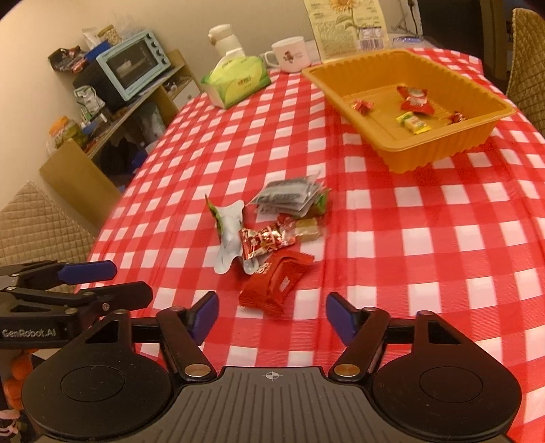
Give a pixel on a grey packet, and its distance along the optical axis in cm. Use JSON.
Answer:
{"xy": [290, 197], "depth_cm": 25.0}

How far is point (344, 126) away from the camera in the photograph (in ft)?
1.102

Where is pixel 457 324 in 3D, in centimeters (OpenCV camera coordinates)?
(14.9, 7.1, 15.5)

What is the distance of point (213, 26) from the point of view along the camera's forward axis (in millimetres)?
990

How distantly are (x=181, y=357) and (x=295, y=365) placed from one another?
0.498ft

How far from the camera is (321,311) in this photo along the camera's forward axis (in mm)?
206

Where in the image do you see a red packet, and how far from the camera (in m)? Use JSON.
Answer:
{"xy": [278, 280], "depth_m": 0.212}

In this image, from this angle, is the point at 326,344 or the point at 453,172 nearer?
the point at 326,344

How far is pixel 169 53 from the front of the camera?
111.7 centimetres

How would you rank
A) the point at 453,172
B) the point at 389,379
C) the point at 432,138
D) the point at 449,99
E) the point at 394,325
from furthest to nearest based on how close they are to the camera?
the point at 449,99 > the point at 453,172 > the point at 432,138 > the point at 394,325 > the point at 389,379

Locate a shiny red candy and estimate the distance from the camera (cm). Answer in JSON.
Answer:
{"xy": [264, 238], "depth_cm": 25.3}

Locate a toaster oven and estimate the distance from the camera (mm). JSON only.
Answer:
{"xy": [133, 69], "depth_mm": 962}

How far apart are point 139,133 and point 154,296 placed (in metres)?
1.327

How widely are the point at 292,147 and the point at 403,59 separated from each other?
290 mm

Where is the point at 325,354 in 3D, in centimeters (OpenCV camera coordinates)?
(4.2, 9.4, 18.3)

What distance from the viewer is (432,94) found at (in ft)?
1.017

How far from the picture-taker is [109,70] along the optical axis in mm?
805

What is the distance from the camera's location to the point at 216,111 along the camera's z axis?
557 millimetres

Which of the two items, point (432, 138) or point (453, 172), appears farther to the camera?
point (453, 172)

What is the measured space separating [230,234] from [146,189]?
28.9cm

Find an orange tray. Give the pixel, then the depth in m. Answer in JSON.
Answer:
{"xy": [425, 153], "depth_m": 0.230}

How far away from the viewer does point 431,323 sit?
0.075 metres
